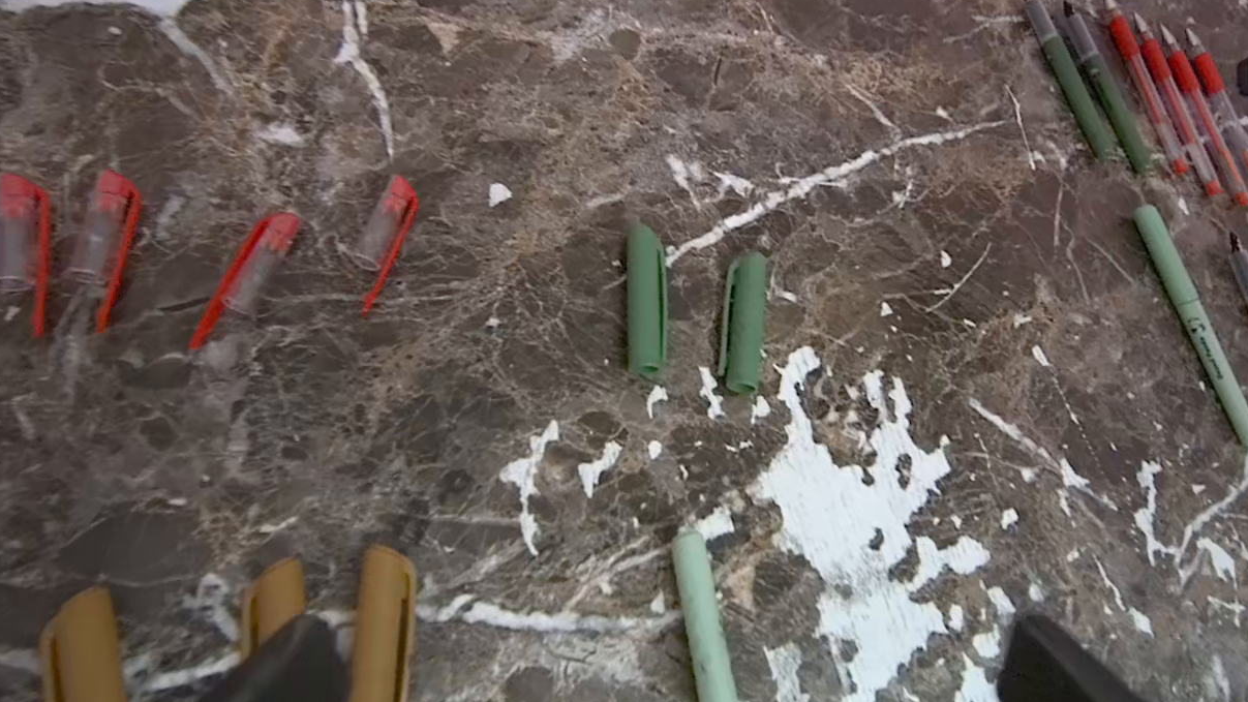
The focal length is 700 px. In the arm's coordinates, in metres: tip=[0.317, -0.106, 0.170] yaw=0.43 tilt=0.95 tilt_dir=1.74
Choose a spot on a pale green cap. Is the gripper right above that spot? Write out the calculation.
Pale green cap: pixel (706, 627)
Spot straight below the gripper: (487, 627)
Error right in the picture ≈ 0.073 m
Error up in the picture ≈ -0.001 m
Picture right, in the arm's axes = (cos(yaw), sin(yaw)) = (cos(0.43), sin(0.43)) = (0.909, 0.417)
Picture up, in the arm's axes = (-sin(yaw), cos(yaw)) = (-0.417, 0.909)
Move = error right × picture right + error up × picture up = 0.073 × (0.909, 0.417) + (-0.001) × (-0.417, 0.909) = (0.067, 0.030) m
Goal = tip + move = (0.317, -0.106) + (0.067, 0.030) = (0.384, -0.076) m
Distance to move = √(0.067² + 0.030²) = 0.073 m
Lined up (within 0.02 m)? 0.073 ≥ 0.02, so no
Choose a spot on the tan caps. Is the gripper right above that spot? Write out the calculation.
Tan caps: pixel (386, 660)
Spot straight below the gripper: (487, 627)
Error right in the picture ≈ -0.030 m
Error up in the picture ≈ -0.008 m
Picture right, in the arm's axes = (cos(yaw), sin(yaw)) = (cos(0.43), sin(0.43)) = (0.909, 0.417)
Picture up, in the arm's axes = (-sin(yaw), cos(yaw)) = (-0.417, 0.909)
Move = error right × picture right + error up × picture up = -0.030 × (0.909, 0.417) + (-0.008) × (-0.417, 0.909) = (-0.024, -0.020) m
Goal = tip + move = (0.317, -0.106) + (-0.024, -0.020) = (0.293, -0.126) m
Distance to move = √((-0.024)² + (-0.020)²) = 0.031 m
Lined up (within 0.02 m)? 0.031 ≥ 0.02, so no
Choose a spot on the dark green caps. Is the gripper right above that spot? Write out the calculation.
Dark green caps: pixel (646, 303)
Spot straight below the gripper: (487, 627)
Error right in the picture ≈ 0.050 m
Error up in the picture ≈ 0.109 m
Picture right, in the arm's axes = (cos(yaw), sin(yaw)) = (cos(0.43), sin(0.43)) = (0.909, 0.417)
Picture up, in the arm's axes = (-sin(yaw), cos(yaw)) = (-0.417, 0.909)
Move = error right × picture right + error up × picture up = 0.050 × (0.909, 0.417) + 0.109 × (-0.417, 0.909) = (0.000, 0.120) m
Goal = tip + move = (0.317, -0.106) + (0.000, 0.120) = (0.317, 0.014) m
Distance to move = √(0.000² + 0.120²) = 0.120 m
Lined up (within 0.02 m)? 0.120 ≥ 0.02, so no
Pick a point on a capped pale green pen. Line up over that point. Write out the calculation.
Capped pale green pen: pixel (1194, 327)
Spot straight below the gripper: (487, 627)
Error right in the picture ≈ 0.389 m
Error up in the picture ≈ 0.142 m
Picture right, in the arm's axes = (cos(yaw), sin(yaw)) = (cos(0.43), sin(0.43)) = (0.909, 0.417)
Picture up, in the arm's axes = (-sin(yaw), cos(yaw)) = (-0.417, 0.909)
Move = error right × picture right + error up × picture up = 0.389 × (0.909, 0.417) + 0.142 × (-0.417, 0.909) = (0.294, 0.291) m
Goal = tip + move = (0.317, -0.106) + (0.294, 0.291) = (0.611, 0.185) m
Distance to move = √(0.294² + 0.291²) = 0.414 m
Lined up to begin with (within 0.02 m)? 0.414 ≥ 0.02, so no
